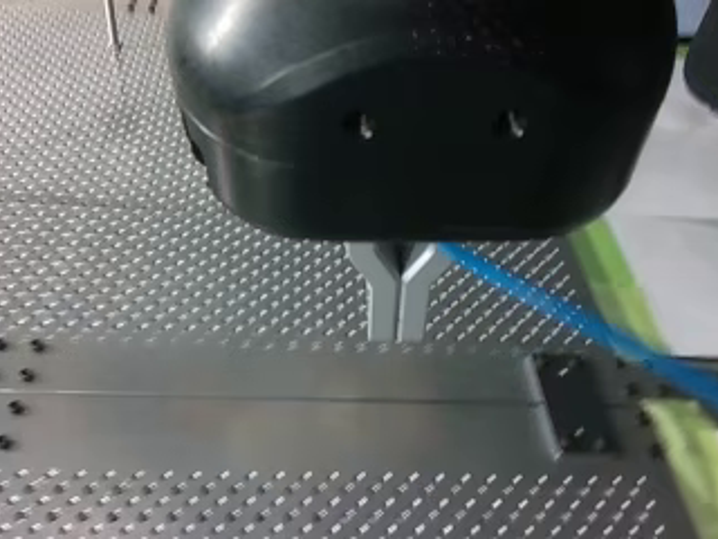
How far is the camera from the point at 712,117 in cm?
100.4

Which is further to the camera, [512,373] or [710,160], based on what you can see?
[710,160]

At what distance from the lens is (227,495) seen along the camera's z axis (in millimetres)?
479

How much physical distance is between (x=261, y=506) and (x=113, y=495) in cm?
10.3

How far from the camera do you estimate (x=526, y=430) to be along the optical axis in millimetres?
552

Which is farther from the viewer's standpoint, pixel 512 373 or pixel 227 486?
pixel 512 373

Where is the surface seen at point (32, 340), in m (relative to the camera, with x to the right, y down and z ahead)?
(-0.267, 0.058, 0.553)

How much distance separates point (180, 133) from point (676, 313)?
565 millimetres

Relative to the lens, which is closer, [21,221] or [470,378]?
[470,378]

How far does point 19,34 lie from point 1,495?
0.681 meters

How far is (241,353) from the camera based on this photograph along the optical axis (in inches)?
22.51

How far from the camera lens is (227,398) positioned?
0.538 meters

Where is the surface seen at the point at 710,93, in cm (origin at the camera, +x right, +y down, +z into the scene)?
(51.8, -26.0, 102.9)

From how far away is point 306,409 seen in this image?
53.9 cm

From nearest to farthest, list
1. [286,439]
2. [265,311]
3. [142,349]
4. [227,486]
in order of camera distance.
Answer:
[227,486] → [286,439] → [142,349] → [265,311]

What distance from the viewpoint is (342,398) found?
0.552 m

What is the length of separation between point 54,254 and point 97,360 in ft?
0.447

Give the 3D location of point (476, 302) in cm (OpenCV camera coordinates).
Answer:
(11.2, 3.1, 64.9)

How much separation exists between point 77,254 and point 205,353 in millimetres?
170

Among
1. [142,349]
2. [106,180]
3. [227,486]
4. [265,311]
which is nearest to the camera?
[227,486]

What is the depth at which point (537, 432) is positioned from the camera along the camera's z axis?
1.805 feet

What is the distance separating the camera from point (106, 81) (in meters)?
0.850

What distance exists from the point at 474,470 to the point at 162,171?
0.452 metres
